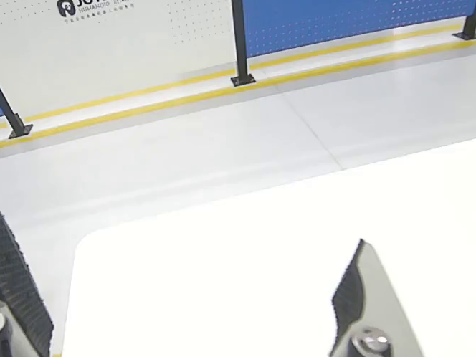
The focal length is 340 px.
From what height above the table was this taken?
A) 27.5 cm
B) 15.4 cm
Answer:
A) 27.5 cm
